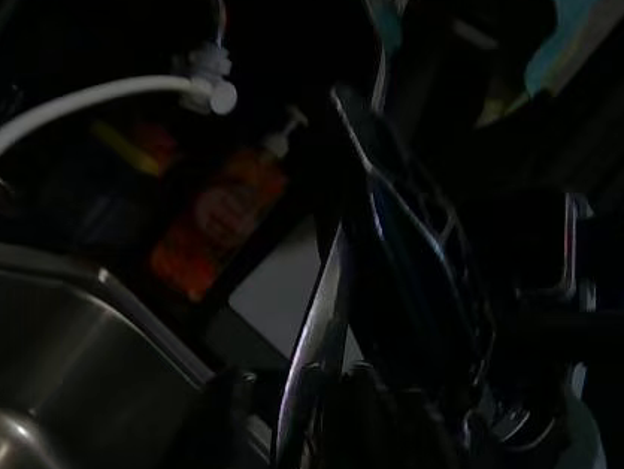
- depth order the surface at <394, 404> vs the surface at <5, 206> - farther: the surface at <5, 206>
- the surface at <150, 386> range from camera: 60.8cm
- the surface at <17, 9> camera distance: 42.3cm
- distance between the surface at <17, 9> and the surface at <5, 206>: 18.5cm
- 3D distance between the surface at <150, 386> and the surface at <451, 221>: 53.4cm
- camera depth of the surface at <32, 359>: 57.4cm
